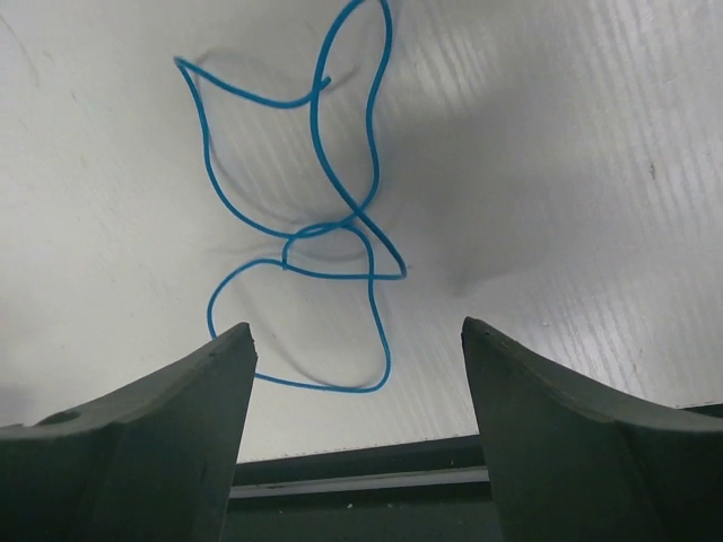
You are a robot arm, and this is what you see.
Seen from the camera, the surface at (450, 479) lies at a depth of 21.1 centimetres.
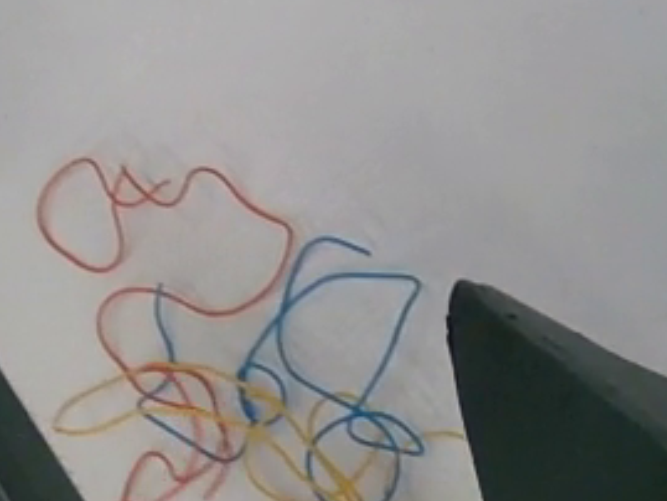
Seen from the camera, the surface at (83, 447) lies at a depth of 41.1 centimetres.
